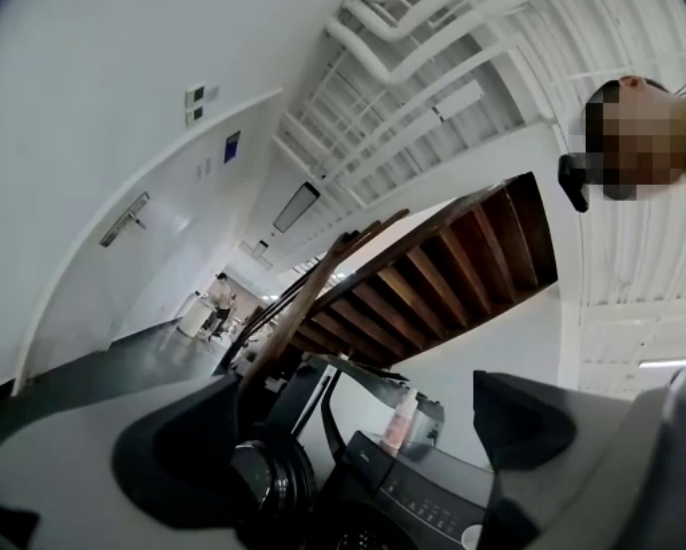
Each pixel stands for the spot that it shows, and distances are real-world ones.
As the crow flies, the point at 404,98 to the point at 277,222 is two hundred seven centimetres.
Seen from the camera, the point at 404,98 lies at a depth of one hundred seven centimetres.
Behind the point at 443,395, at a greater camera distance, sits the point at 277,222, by one hundred three centimetres.
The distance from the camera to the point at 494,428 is seven centimetres.
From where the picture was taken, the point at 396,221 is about one hundred sixty-five centimetres away.
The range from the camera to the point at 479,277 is one hundred fifty-seven centimetres.
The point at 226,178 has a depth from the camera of one hundred fifty centimetres.
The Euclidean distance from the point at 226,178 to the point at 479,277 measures two hundred thirty-five centimetres.
